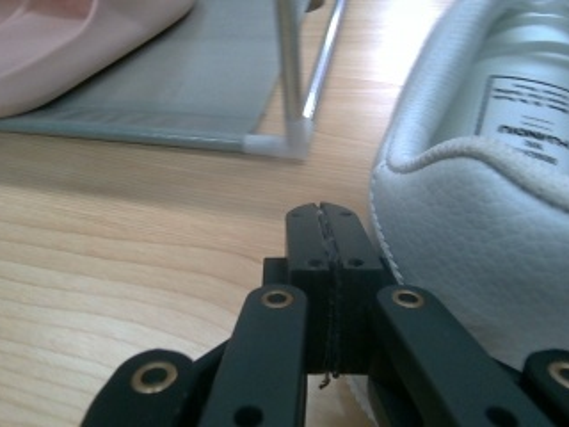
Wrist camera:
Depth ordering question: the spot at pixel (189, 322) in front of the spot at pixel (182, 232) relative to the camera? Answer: Yes
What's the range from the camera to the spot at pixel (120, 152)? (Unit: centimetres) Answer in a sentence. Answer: The depth is 23.4 centimetres.
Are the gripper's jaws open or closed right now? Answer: Closed
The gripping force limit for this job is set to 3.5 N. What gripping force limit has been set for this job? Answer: The gripping force limit is set to 3.5 N.
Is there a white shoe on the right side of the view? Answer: Yes, a white shoe is on the right side.
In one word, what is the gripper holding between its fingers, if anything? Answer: Nothing
